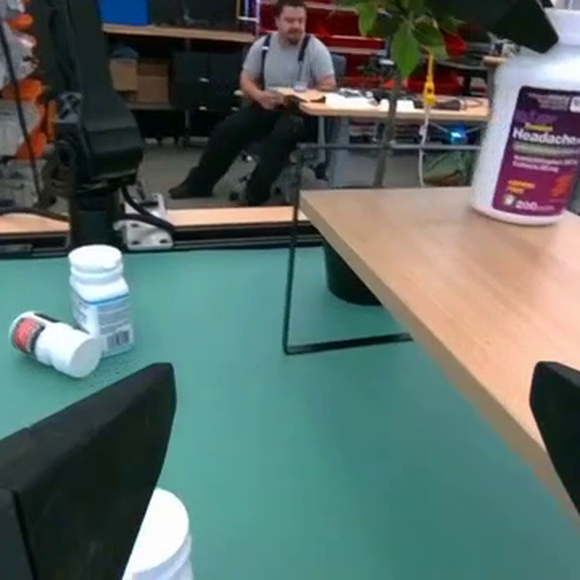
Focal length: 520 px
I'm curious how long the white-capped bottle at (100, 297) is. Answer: 3.5 inches
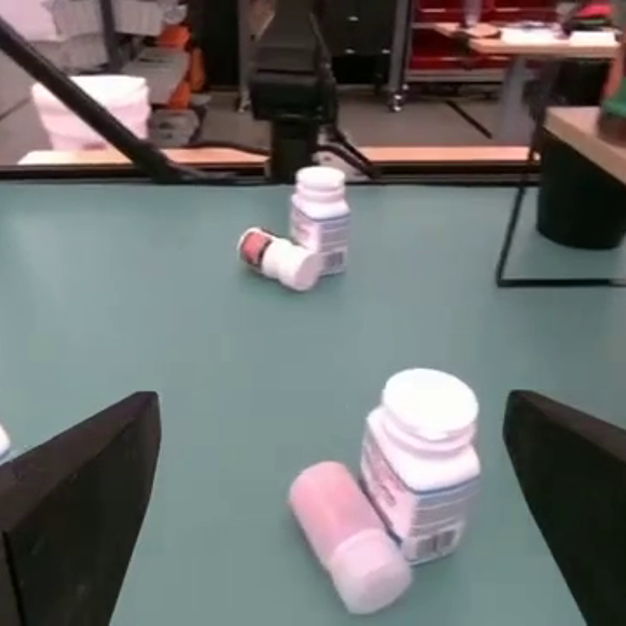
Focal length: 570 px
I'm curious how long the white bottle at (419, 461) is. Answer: 3.5 inches
